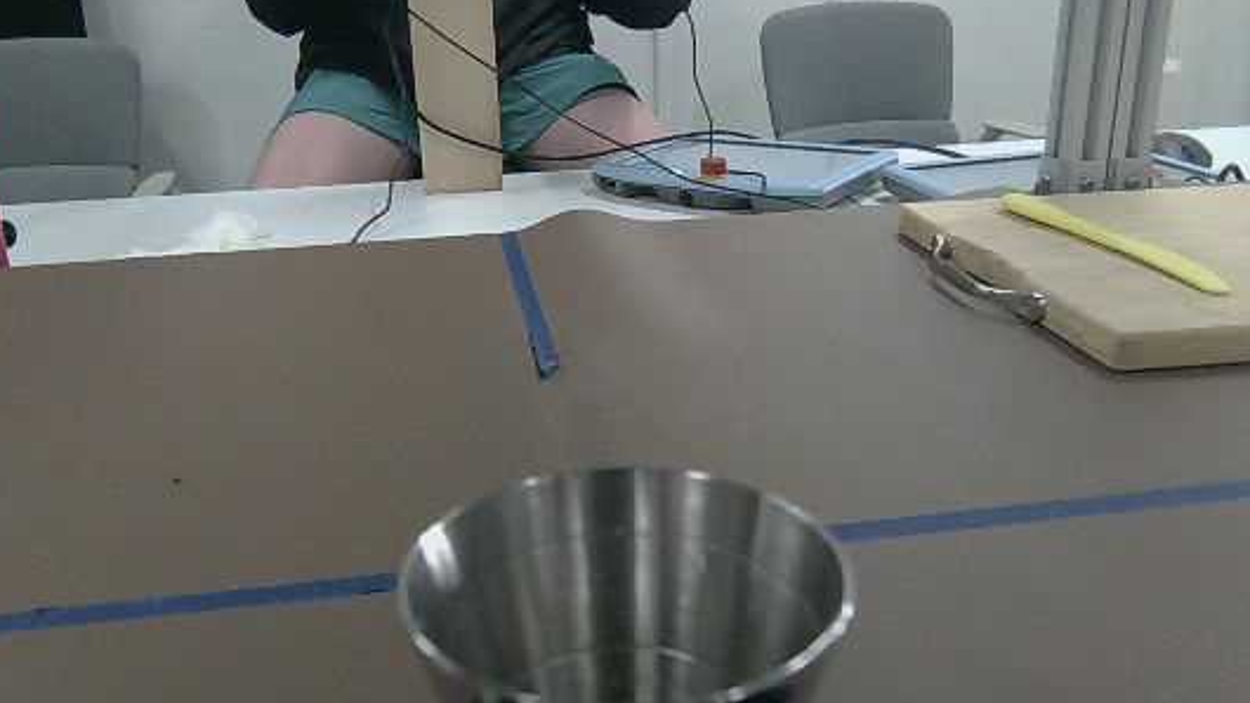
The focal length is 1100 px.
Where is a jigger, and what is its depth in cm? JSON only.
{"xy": [621, 628], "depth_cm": 13.9}
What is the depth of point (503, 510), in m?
0.135
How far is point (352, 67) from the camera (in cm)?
163.0
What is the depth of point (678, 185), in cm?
118.1
